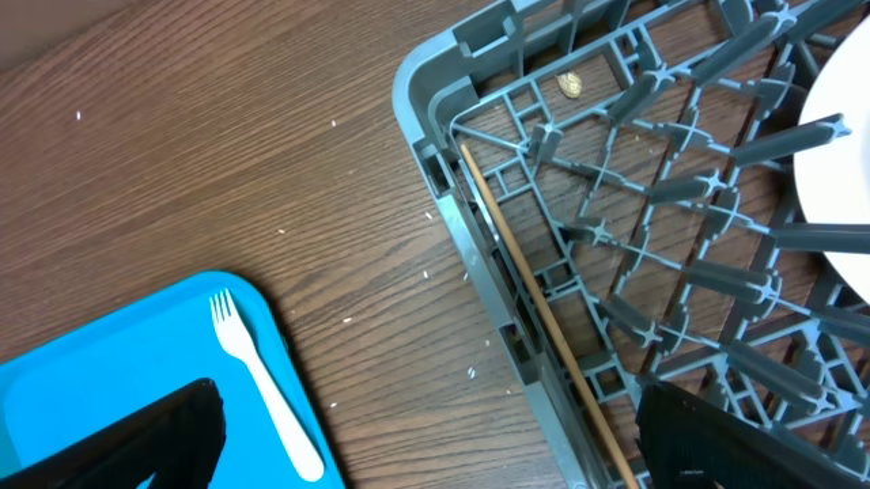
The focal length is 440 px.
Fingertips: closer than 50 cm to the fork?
Yes
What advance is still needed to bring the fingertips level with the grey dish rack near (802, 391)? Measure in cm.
8.2
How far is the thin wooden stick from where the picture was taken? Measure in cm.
28.2
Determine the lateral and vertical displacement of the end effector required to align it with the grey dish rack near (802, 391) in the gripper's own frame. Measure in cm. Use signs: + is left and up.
-16.8, -7.3
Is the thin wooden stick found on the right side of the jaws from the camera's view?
Yes
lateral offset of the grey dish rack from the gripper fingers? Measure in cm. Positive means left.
-16.8
